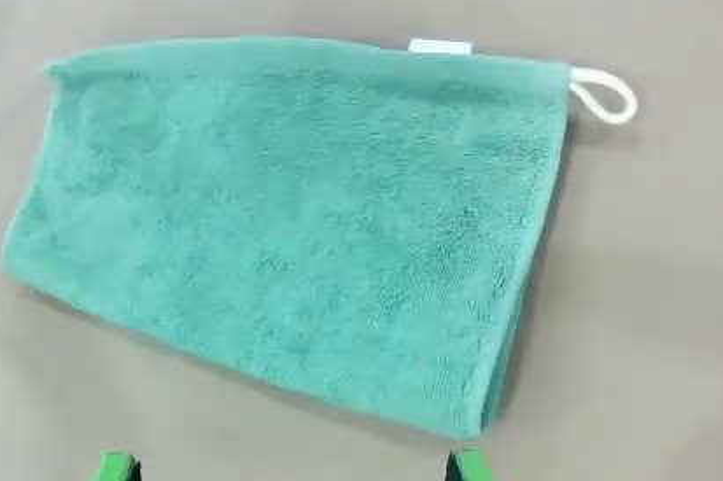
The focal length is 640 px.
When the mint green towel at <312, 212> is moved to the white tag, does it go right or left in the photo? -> right
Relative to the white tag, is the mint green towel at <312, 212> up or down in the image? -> down
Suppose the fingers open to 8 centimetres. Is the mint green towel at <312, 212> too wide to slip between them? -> yes
